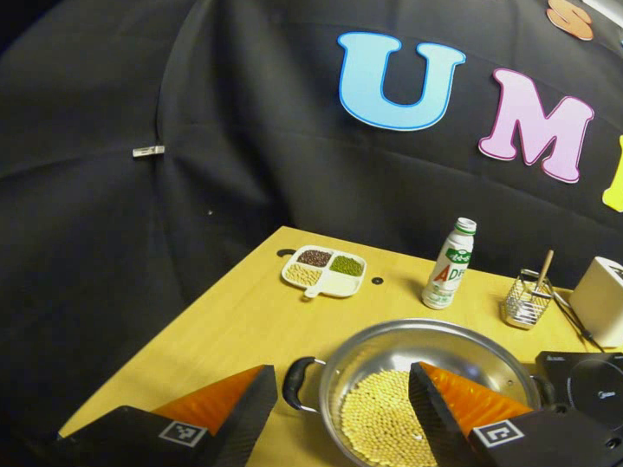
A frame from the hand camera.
Is distance camera to the spot at (x=541, y=320) smaller than 20 cm? Yes or no? -> No
Between the spot at (x=300, y=77) and the spot at (x=351, y=408), which is at greater depth? -> The spot at (x=300, y=77)
Give me the range from the camera to the spot at (x=249, y=327). A rough figure will do. -> 41 cm
the spot at (x=340, y=89) vs the spot at (x=454, y=342), which is further away -> The spot at (x=340, y=89)
From this vantage point, how far off is the spot at (x=171, y=133)? A rough figure will do. -> 70 cm
